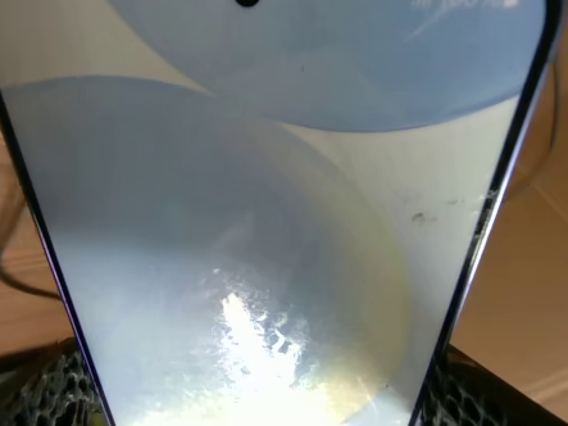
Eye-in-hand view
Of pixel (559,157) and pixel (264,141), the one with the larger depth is pixel (559,157).
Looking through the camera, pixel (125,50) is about 5.7 cm away.
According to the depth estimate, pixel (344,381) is 8.9 cm from the camera.
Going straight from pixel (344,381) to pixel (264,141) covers 5.5 cm.
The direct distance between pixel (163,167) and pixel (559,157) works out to 96.0 cm.
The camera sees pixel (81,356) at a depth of 8.5 cm.
